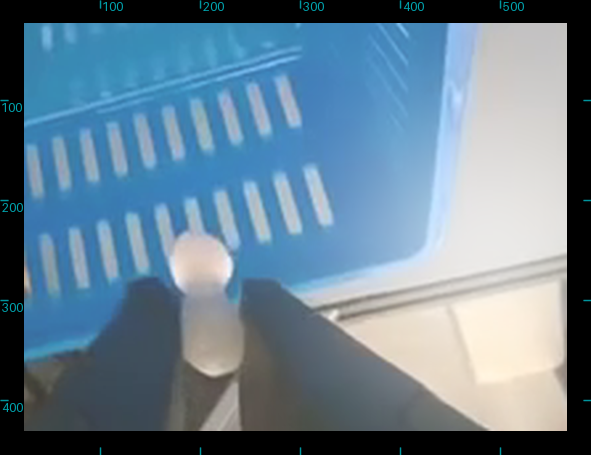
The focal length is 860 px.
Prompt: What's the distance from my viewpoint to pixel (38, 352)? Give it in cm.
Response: about 19.1 cm

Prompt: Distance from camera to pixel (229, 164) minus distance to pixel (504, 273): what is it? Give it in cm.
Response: about -16.5 cm

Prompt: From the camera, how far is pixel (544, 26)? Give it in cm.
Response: about 23.7 cm

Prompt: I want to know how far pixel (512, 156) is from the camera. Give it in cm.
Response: about 29.1 cm

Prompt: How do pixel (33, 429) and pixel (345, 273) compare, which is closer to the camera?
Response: pixel (33, 429)

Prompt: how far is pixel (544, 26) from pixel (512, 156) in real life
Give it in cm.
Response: about 6.2 cm

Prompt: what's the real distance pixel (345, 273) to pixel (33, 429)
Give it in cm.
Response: about 13.1 cm

